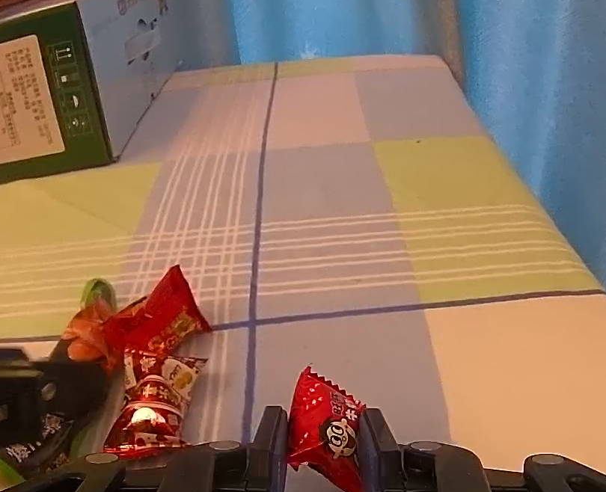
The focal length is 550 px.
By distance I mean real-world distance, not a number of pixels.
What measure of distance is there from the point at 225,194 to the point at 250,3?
0.390 metres

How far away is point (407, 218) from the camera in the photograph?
0.998 ft

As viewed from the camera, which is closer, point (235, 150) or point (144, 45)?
point (235, 150)

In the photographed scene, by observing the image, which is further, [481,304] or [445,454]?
[481,304]

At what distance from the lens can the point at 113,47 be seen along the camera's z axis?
398mm

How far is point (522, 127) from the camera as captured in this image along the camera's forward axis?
2.150ft

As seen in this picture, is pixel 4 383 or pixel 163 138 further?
pixel 163 138

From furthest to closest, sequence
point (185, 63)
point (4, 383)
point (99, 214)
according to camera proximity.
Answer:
point (185, 63), point (99, 214), point (4, 383)

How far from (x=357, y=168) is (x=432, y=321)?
0.472 ft

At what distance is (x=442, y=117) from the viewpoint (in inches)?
16.46

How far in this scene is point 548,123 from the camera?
2.129 ft

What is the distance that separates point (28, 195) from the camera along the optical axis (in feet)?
1.242

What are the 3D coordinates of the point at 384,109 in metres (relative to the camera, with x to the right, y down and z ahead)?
(0.064, -0.109, 0.435)

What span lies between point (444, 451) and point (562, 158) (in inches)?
25.88

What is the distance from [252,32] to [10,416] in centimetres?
60.3

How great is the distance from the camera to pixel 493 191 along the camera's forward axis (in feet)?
1.054

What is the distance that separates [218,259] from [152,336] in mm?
75

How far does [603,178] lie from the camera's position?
2.026ft

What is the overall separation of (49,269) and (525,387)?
0.256 meters

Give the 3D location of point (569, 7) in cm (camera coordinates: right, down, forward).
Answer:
(30.1, -28.0, 55.0)

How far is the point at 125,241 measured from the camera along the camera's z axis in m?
0.314

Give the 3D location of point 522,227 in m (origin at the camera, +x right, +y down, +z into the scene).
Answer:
(0.119, -0.011, 0.289)

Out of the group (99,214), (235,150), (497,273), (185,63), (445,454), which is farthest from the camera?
(185,63)
